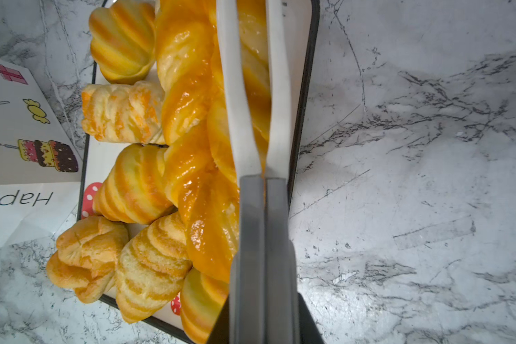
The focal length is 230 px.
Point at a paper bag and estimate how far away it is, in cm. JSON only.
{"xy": [15, 164], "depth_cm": 24.5}
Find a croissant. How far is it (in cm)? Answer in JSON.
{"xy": [120, 108], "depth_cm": 22.8}
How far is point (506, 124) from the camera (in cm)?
17.4
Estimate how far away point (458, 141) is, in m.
0.183
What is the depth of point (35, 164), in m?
0.263
